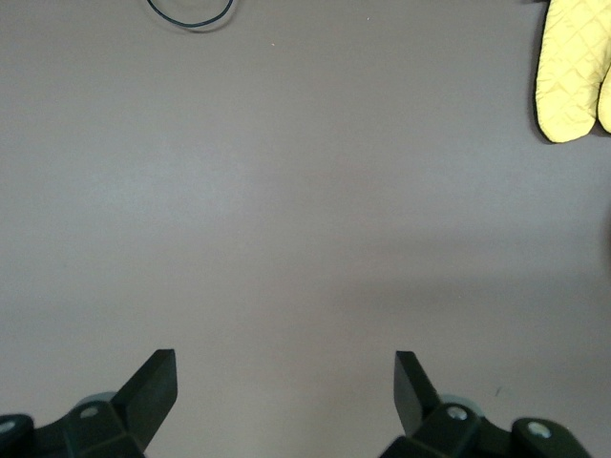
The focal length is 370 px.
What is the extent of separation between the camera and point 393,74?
23.05 inches

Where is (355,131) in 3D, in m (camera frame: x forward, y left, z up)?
(0.589, -0.075, 0.163)

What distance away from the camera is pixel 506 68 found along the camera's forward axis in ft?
1.929

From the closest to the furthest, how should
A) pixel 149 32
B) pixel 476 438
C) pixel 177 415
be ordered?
pixel 476 438
pixel 149 32
pixel 177 415

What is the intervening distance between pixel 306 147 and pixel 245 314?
0.288 m

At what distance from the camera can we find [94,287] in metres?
0.598

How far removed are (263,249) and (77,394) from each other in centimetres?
39.4

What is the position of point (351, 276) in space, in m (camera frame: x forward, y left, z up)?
(0.603, -0.070, -0.070)

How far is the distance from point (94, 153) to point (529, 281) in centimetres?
73.9

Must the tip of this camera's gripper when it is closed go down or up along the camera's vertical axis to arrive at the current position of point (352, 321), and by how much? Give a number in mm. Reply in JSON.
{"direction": "down", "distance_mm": 82}

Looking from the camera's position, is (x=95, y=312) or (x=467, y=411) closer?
(x=467, y=411)

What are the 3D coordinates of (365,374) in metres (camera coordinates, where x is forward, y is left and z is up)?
(0.615, -0.094, -0.236)

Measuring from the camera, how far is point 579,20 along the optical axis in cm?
57.1

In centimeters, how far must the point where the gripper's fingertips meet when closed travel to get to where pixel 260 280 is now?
44.2

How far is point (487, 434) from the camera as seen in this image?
0.101 m

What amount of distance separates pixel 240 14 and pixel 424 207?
422 mm

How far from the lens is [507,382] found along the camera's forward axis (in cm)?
62.1

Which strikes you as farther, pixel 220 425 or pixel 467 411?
pixel 220 425

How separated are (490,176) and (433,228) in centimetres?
12.4

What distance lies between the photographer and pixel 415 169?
595mm

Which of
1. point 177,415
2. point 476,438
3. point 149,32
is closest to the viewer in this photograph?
point 476,438

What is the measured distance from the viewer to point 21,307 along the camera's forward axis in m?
0.597

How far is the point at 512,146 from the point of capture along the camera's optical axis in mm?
596

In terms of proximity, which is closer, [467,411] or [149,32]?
[467,411]

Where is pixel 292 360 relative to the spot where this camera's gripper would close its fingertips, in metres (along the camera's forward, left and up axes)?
(0.446, 0.016, -0.148)

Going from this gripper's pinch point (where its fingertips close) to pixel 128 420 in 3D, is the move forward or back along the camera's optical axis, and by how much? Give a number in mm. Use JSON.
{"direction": "back", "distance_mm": 50}

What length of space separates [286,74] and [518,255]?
1.568 ft
